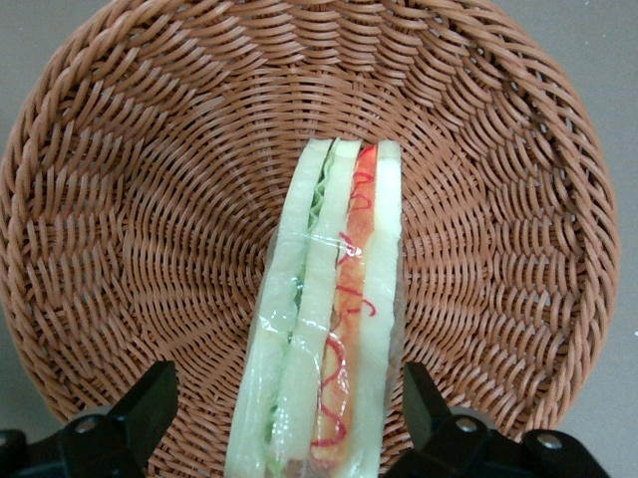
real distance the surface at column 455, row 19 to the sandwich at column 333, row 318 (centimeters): 13
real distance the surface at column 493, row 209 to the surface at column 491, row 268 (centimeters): 3
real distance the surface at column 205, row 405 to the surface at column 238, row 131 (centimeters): 17
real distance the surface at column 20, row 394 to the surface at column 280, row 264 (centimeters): 24
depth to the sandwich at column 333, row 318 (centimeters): 14
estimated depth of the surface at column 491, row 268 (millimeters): 220
